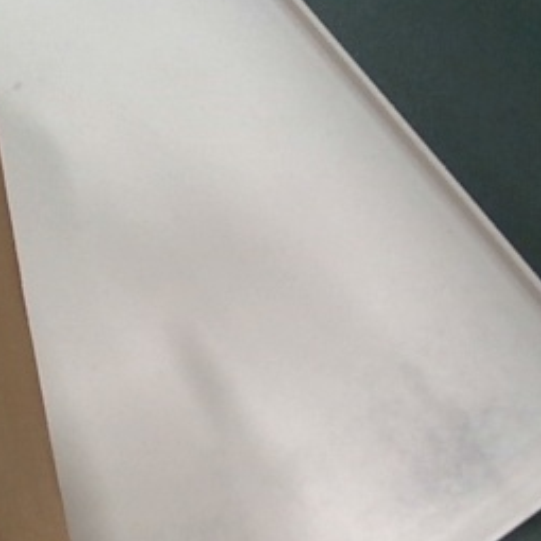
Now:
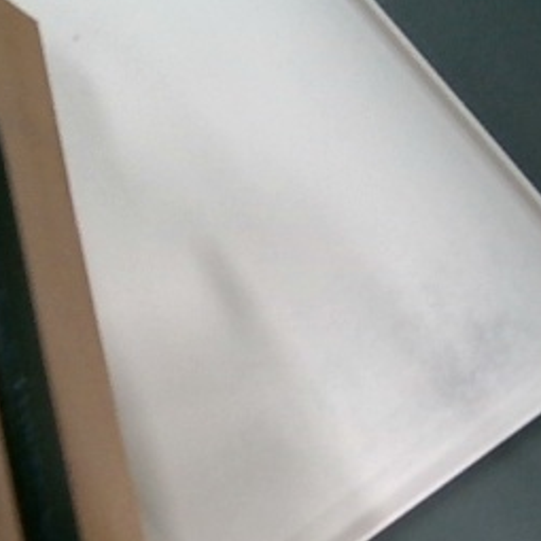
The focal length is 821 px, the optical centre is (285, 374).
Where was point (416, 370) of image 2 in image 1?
[398, 460]
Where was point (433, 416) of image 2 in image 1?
[417, 512]
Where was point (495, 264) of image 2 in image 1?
[483, 344]
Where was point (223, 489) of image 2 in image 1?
out of view
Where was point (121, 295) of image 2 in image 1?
[69, 373]
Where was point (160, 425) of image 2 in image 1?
[112, 518]
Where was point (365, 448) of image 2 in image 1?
out of view
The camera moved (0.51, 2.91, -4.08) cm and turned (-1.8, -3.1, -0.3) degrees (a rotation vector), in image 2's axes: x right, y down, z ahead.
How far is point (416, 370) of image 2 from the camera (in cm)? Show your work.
Same point in image 1: (398, 460)
Lens distortion: small
Without the rotation = (398, 460) rotated by (1.8, 3.1, 0.3) degrees = (443, 435)
Shift in y = 435 − 370 = 65 px
Pixels from centre = 435 − 374 = 61 px
Depth = (focal length × move down − pixels from centre × move ahead) ÷ shift = (821 × 2.91 − 61 × (-4.08)) ÷ 65 = (2389.11 − (-248.88)) ÷ 65 = 2637.99 ÷ 65 = 40.6 cm
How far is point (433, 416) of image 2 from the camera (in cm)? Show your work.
Same point in image 1: (417, 512)
Lens distortion: small
Without the rotation = (417, 512) rotated by (1.8, 3.1, 0.3) degrees = (462, 488)
Shift in y = 488 − 416 = 72 px
Pixels from centre = 488 − 374 = 114 px
Depth = (focal length × move down − pixels from centre × move ahead) ÷ shift = (821 × 2.91 − 114 × (-4.08)) ÷ 72 = (2389.11 − (-465.12)) ÷ 72 = 2854.23 ÷ 72 = 39.6 cm
